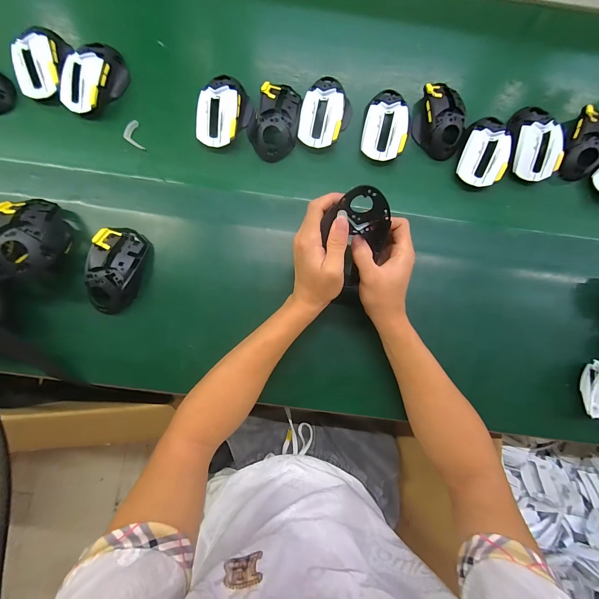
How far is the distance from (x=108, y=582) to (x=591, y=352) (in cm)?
60.2

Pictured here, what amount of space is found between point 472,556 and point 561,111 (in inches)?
35.50

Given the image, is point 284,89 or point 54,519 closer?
point 284,89

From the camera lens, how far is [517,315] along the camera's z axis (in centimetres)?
42.5

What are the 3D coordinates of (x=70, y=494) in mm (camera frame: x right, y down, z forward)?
(-767, 655, 943)

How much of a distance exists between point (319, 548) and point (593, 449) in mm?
565

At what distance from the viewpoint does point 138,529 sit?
23.6cm

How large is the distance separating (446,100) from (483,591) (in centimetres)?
57.3

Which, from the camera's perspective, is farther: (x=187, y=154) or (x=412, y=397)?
(x=187, y=154)

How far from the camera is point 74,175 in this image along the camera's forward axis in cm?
39.8

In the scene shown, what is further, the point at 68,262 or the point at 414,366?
the point at 68,262

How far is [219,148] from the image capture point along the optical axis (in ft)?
1.387

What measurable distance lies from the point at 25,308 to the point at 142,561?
1.168ft

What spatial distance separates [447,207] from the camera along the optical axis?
1.479 feet

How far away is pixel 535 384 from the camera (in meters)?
0.409

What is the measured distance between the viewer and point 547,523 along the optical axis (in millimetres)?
475

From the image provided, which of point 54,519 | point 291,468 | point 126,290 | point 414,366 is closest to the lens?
point 414,366

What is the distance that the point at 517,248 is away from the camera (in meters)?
0.439

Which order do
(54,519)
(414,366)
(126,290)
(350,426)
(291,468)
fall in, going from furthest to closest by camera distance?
(54,519)
(350,426)
(291,468)
(126,290)
(414,366)

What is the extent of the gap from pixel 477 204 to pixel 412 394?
12.59 inches

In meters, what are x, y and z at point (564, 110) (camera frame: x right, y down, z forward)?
(0.612, -0.437, 0.650)

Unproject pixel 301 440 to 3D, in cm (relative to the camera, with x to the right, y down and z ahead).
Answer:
(0.4, 24.8, 49.4)

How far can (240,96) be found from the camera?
0.417 metres
